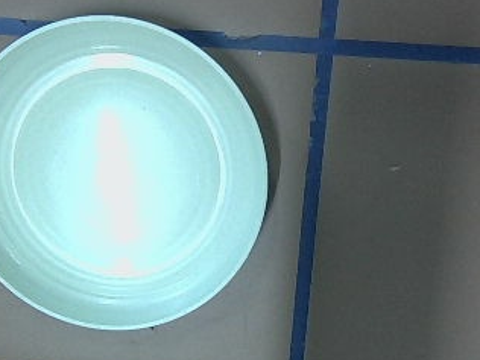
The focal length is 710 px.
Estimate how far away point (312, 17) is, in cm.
43.0
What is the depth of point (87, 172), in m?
0.454
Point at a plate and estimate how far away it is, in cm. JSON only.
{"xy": [108, 152], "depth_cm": 45.0}
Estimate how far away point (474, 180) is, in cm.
45.1
